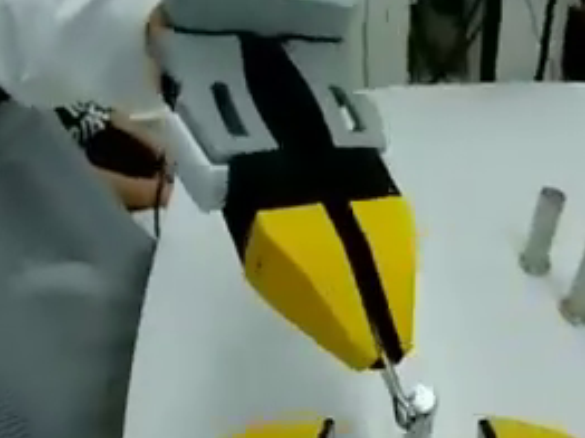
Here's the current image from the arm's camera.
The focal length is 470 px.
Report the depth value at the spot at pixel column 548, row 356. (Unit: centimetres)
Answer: about 25.4 cm
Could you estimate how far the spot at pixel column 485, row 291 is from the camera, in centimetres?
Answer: about 30.6 cm
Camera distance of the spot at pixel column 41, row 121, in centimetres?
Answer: about 32.2 cm
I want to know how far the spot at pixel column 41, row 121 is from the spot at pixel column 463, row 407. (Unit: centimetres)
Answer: about 34.9 cm
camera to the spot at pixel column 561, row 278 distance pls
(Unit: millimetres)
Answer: about 303 mm
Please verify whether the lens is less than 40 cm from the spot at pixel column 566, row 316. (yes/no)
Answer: yes
